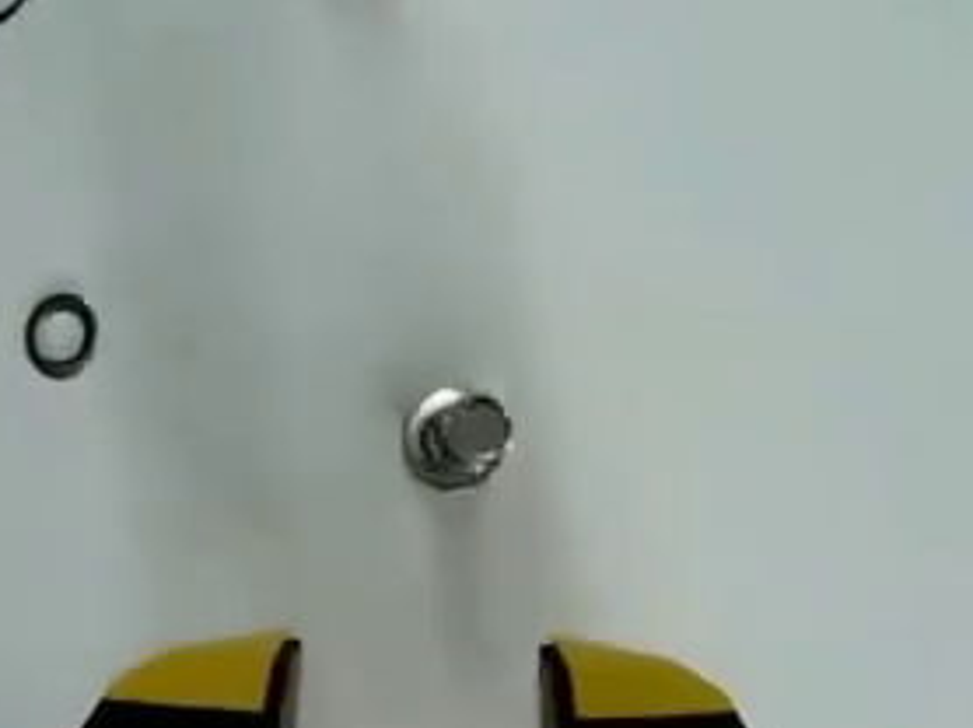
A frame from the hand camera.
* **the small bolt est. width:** 2.1 cm
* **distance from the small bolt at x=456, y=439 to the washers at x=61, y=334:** 8.8 cm
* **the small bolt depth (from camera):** 14.1 cm
